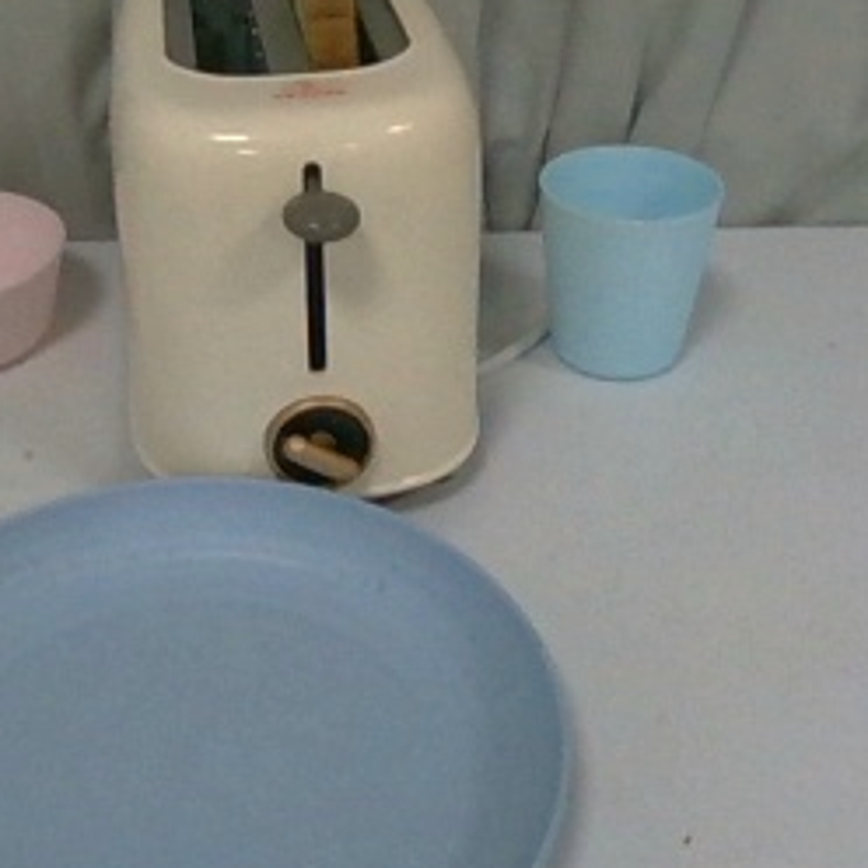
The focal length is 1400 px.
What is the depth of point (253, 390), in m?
0.49
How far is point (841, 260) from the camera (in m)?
0.70
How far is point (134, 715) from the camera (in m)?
0.43
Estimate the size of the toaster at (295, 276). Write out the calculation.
True span ≈ 18.0 cm
Endpoints: (295, 15), (295, 477)
Span in pixels = 477 − 15 = 462 px
